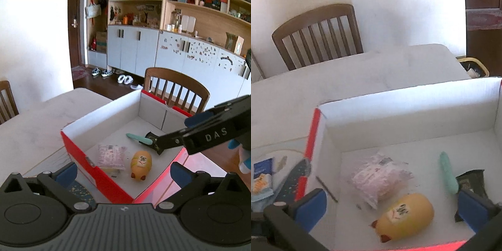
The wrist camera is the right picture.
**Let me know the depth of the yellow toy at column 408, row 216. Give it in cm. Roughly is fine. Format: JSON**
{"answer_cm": 26}

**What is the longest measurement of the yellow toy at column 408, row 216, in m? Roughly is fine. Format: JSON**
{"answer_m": 0.07}

